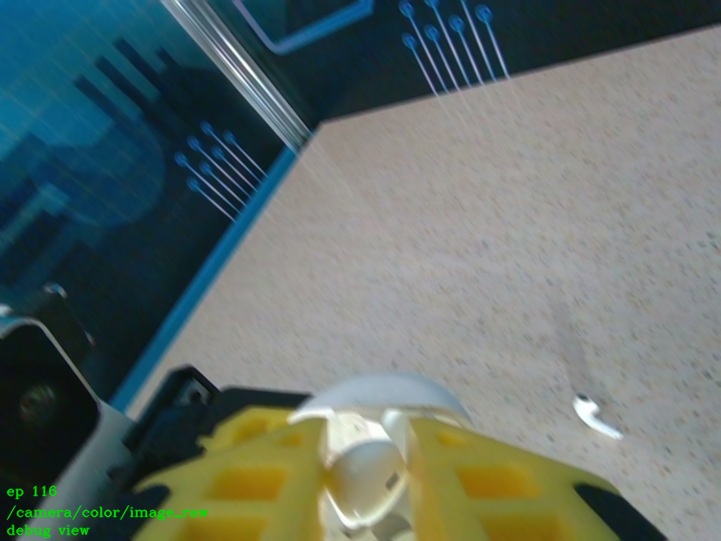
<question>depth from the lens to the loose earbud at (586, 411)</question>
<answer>Close to 0.276 m.</answer>
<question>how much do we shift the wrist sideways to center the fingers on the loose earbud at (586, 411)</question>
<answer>Something like 0.139 m right.</answer>
